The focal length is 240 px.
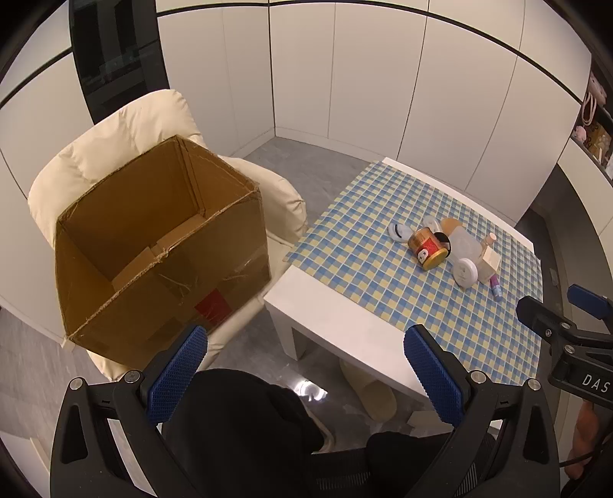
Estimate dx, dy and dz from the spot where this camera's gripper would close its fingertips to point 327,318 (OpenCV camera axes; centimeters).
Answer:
(3.6, 5.7, 22.3)

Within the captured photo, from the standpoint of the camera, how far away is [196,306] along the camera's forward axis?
296mm

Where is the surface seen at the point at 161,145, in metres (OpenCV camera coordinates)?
(-0.271, -0.216, 0.350)

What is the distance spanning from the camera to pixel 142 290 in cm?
20.0

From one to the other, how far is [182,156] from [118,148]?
0.23 metres

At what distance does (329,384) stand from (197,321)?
54.3cm

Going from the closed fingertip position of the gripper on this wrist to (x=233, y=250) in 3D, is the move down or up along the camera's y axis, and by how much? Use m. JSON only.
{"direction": "up", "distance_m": 0.046}

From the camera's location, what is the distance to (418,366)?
86 mm

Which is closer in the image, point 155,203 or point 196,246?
point 196,246

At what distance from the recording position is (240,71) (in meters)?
0.97

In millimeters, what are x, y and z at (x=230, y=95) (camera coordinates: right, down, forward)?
(-406, -904, 1028)

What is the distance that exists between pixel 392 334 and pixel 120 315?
369mm

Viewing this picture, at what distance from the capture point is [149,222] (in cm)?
42.6

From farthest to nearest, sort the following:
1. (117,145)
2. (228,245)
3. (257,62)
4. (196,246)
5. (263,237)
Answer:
(257,62) > (117,145) > (263,237) > (228,245) > (196,246)

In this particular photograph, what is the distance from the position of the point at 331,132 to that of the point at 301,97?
31.0 centimetres

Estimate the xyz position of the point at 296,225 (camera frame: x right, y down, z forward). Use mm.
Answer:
(-15, -65, 456)

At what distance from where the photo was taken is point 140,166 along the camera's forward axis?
13.29 inches

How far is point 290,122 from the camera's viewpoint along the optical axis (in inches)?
56.22

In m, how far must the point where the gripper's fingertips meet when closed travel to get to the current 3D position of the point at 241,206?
0.17

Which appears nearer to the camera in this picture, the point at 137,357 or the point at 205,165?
the point at 137,357

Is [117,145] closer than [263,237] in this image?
No

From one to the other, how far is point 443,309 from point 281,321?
0.29 metres

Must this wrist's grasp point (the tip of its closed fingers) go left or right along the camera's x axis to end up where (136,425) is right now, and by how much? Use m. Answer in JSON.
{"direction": "left", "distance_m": 0.046}

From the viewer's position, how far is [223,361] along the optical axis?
0.73 metres

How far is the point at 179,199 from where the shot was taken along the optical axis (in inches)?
18.18

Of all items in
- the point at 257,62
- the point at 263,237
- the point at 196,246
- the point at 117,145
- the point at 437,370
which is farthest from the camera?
the point at 257,62

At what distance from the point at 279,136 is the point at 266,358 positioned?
1.50 meters
